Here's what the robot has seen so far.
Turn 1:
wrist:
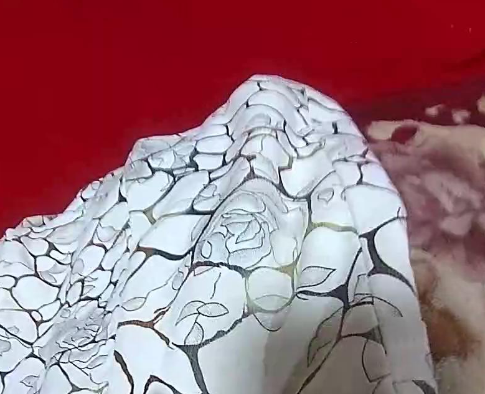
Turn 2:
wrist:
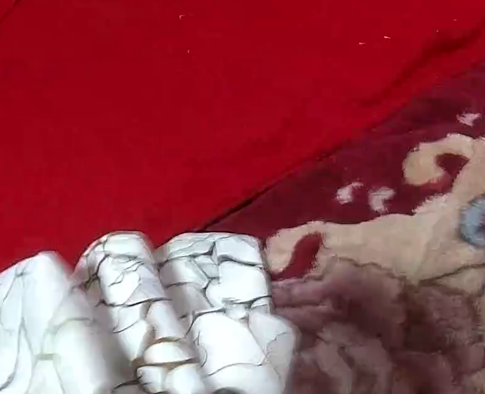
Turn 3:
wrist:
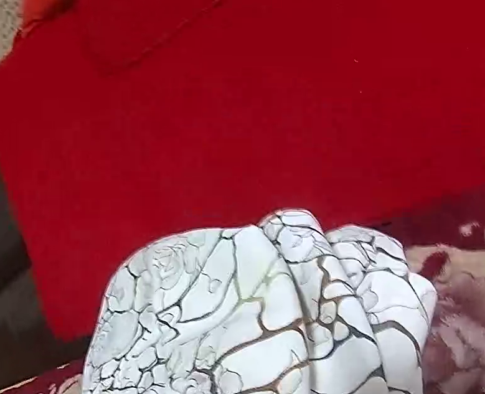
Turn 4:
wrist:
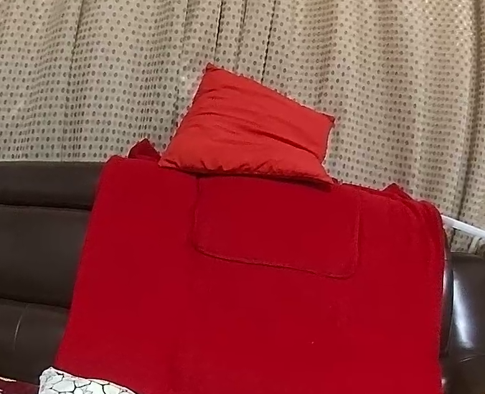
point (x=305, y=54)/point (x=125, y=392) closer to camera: point (x=125, y=392)
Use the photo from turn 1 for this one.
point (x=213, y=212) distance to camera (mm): 195
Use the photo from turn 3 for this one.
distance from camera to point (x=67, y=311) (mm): 497
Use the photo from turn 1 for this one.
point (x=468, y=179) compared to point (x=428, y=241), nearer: point (x=428, y=241)
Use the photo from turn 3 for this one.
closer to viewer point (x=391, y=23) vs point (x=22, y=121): point (x=391, y=23)
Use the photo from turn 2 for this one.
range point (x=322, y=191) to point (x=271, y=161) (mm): 67
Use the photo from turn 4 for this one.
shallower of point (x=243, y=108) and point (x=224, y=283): point (x=224, y=283)
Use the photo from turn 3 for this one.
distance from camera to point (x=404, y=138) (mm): 380
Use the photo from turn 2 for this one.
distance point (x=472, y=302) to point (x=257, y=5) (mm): 280
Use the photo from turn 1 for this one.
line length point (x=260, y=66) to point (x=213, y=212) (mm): 253
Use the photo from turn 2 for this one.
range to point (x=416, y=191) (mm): 200
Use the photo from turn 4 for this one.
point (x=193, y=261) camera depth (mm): 842
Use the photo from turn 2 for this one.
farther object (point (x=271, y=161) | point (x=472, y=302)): point (x=271, y=161)
